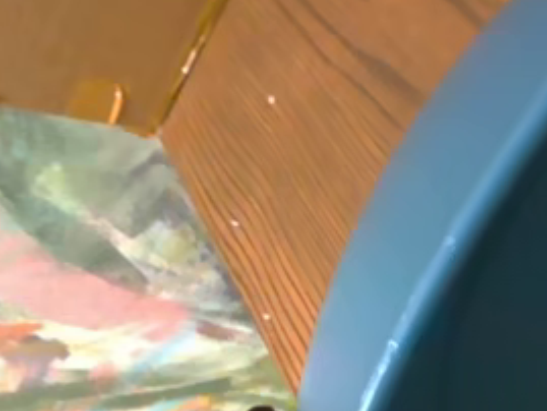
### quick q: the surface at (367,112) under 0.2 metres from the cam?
No.

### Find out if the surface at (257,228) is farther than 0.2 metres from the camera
Yes.

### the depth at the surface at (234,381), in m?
About 1.07 metres.

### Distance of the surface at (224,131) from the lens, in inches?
About 21 inches.

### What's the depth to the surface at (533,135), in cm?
About 6 centimetres.

